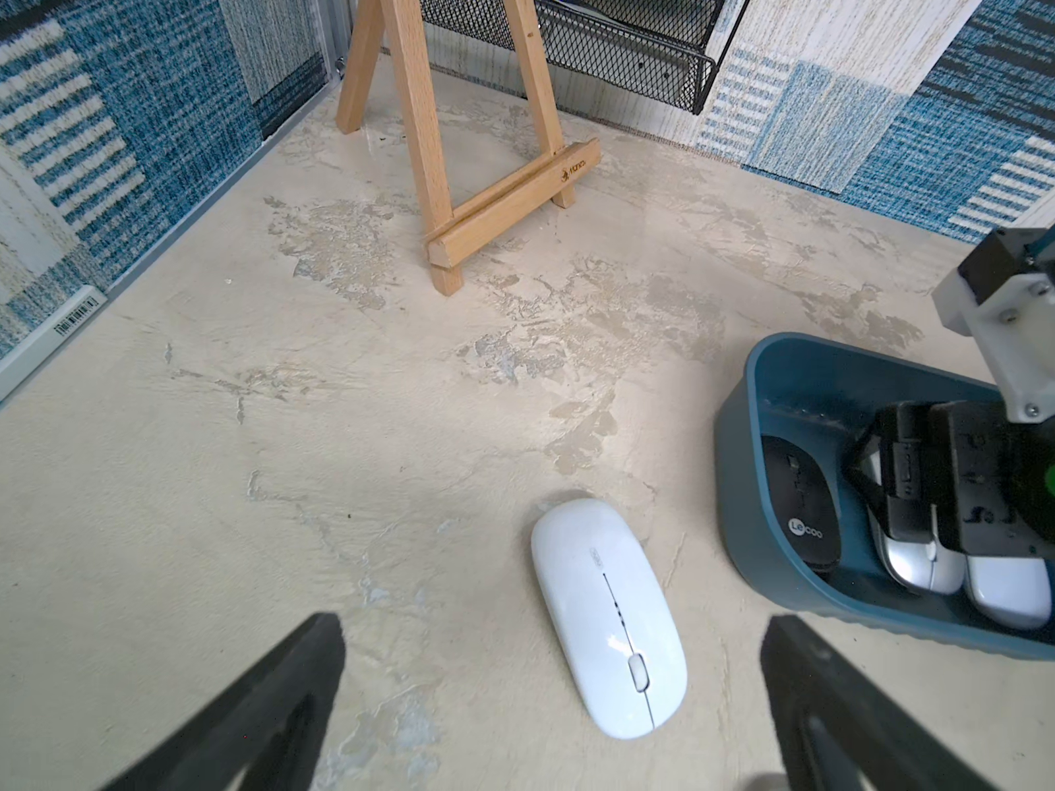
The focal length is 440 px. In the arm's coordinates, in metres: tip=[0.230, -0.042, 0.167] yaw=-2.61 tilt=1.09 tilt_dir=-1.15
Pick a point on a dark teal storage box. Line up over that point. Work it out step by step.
Dark teal storage box: at (813, 385)
Spot straight below the gripper: (491, 678)
Error right in the image ≈ 0.214 m
Error up in the image ≈ 0.168 m
Image right, in the arm's axes = (cos(yaw), sin(yaw)) = (cos(-2.61), sin(-2.61)) = (-0.862, -0.507)
Image up, in the arm's axes = (-sin(yaw), cos(yaw)) = (0.507, -0.862)
Move = error right · image right + error up · image up = 0.214 · (-0.862, -0.507) + 0.168 · (0.507, -0.862) = (-0.099, -0.253) m
Goal = tip + move = (0.230, -0.042) + (-0.099, -0.253) = (0.131, -0.295) m
Distance to move = √((-0.099)² + (-0.253)²) = 0.272 m
Lined up before moving (within 0.02 m)? 0.272 ≥ 0.02, so no
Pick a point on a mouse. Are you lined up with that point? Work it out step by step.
Mouse: at (594, 572)
Spot straight below the gripper: (491, 678)
Error right in the image ≈ 0.045 m
Error up in the image ≈ 0.042 m
Image right, in the arm's axes = (cos(yaw), sin(yaw)) = (cos(-2.61), sin(-2.61)) = (-0.862, -0.507)
Image up, in the arm's axes = (-sin(yaw), cos(yaw)) = (0.507, -0.862)
Move = error right · image right + error up · image up = 0.045 · (-0.862, -0.507) + 0.042 · (0.507, -0.862) = (-0.017, -0.059) m
Goal = tip + move = (0.230, -0.042) + (-0.017, -0.059) = (0.213, -0.101) m
Distance to move = √((-0.017)² + (-0.059)²) = 0.061 m
Lined up (within 0.02 m)? 0.061 ≥ 0.02, so no
